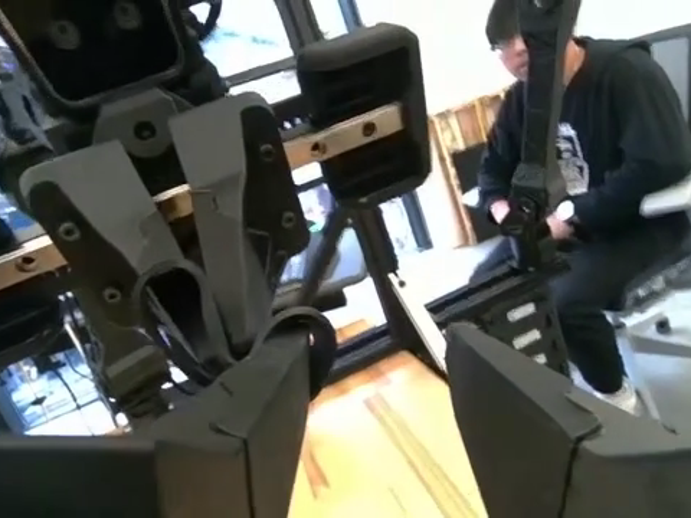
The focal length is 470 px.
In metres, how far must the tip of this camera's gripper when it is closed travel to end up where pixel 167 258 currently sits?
0.055

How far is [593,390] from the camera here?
132.8 centimetres

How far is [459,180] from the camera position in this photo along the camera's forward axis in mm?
3241

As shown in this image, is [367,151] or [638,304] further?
[638,304]

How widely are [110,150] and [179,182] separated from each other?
0.028 m

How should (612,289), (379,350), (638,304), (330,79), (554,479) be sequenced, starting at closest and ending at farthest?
1. (554,479)
2. (330,79)
3. (379,350)
4. (612,289)
5. (638,304)

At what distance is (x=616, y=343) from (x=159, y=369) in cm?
120.4

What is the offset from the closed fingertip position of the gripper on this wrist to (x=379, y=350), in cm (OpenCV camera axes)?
(4.0, 10.9, 55.0)

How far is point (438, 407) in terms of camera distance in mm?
516

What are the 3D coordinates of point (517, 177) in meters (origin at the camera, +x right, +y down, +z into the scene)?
(0.260, -0.123, 0.713)

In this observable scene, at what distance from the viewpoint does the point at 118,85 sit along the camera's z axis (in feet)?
0.480

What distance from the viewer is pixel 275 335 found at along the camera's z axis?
96 mm

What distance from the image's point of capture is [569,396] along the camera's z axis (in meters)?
0.071

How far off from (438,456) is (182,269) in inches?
16.08

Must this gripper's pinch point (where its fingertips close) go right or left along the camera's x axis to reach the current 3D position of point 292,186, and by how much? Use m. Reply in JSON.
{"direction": "left", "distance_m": 0.024}

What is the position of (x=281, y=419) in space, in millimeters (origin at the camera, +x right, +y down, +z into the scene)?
(-10, 26, 74)

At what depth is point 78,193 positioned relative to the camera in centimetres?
12.1

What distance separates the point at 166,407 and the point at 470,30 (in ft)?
10.035

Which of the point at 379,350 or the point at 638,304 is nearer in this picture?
the point at 379,350

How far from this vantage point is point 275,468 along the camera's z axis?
7.2 cm

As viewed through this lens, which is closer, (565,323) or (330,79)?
(330,79)

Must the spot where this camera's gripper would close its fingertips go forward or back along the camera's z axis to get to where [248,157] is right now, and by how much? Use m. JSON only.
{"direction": "forward", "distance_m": 0.029}

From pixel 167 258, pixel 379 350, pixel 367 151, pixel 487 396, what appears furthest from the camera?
pixel 379 350

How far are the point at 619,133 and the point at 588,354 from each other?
0.581m

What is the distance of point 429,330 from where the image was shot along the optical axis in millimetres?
591

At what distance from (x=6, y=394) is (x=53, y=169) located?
238.6cm

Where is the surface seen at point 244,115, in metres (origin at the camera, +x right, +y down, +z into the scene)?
(-0.029, -0.041, 0.134)
